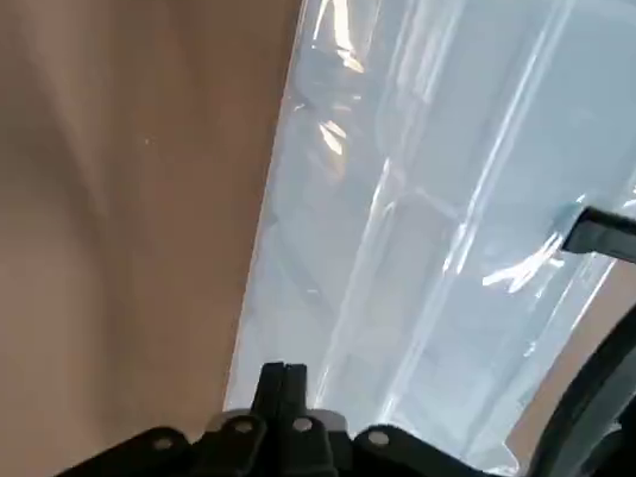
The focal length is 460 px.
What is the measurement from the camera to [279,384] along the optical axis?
0.444 ft

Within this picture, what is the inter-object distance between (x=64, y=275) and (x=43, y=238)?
21mm

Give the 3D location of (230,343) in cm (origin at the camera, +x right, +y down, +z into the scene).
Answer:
(-5.0, 5.9, 26.1)

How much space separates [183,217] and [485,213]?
160 mm

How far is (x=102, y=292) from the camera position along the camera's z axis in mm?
211

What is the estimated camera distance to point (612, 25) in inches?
8.63

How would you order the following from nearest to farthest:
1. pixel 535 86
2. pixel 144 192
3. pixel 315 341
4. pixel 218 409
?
pixel 144 192 → pixel 535 86 → pixel 315 341 → pixel 218 409

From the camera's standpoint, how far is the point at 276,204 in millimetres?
217

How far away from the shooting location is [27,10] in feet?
0.472

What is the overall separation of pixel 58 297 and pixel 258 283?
0.092 metres

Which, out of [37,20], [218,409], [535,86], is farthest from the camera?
[218,409]

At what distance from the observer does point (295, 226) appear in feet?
0.735

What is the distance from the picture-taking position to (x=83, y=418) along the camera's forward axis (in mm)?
248

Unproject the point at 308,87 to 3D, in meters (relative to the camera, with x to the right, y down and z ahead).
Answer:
(-0.004, -0.064, 0.191)

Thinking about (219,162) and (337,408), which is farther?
(337,408)

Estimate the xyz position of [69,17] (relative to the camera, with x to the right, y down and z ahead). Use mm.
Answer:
(-83, -74, 149)

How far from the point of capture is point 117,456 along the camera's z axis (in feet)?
0.327

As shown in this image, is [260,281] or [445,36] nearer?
[445,36]

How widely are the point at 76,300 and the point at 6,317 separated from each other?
2.8 centimetres

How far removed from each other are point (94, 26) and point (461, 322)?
0.844ft

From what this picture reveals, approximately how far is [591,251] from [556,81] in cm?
10.8

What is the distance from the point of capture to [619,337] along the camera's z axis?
0.176 meters

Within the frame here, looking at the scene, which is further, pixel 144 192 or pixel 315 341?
pixel 315 341
